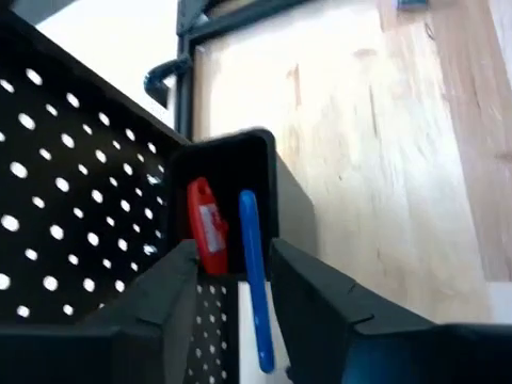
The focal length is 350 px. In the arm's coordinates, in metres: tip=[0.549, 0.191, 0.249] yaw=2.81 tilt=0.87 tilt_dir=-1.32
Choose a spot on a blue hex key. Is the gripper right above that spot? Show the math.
Blue hex key: pixel (252, 283)
Where the gripper would land: (372, 293)
Gap right in the picture ≈ -0.029 m
Gap up in the picture ≈ -0.002 m
Picture right, in the arm's axes = (cos(yaw), sin(yaw)) = (cos(2.81), sin(2.81)) = (-0.946, 0.326)
Picture up, in the arm's axes = (-sin(yaw), cos(yaw)) = (-0.326, -0.946)
Move = gap right × picture right + gap up × picture up = -0.029 × (-0.946, 0.326) + (-0.002) × (-0.326, -0.946) = (0.028, -0.008) m
New position = tip + move = (0.549, 0.191) + (0.028, -0.008) = (0.577, 0.183) m
Distance to move = √(0.028² + (-0.008)²) = 0.029 m
Lined up (within 0.02 m)? 0.029 ≥ 0.02, so no
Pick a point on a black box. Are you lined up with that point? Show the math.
Black box: pixel (229, 175)
Where the gripper would land: (372, 293)
Gap right in the picture ≈ -0.059 m
Gap up in the picture ≈ 0.076 m
Picture right, in the arm's axes = (cos(yaw), sin(yaw)) = (cos(2.81), sin(2.81)) = (-0.946, 0.326)
Picture up, in the arm's axes = (-sin(yaw), cos(yaw)) = (-0.326, -0.946)
Move = gap right × picture right + gap up × picture up = -0.059 × (-0.946, 0.326) + 0.076 × (-0.326, -0.946) = (0.031, -0.091) m
New position = tip + move = (0.549, 0.191) + (0.031, -0.091) = (0.580, 0.100) m
Distance to move = √(0.031² + (-0.091)²) = 0.096 m
Lined up (within 0.02 m)? 0.096 ≥ 0.02, so no
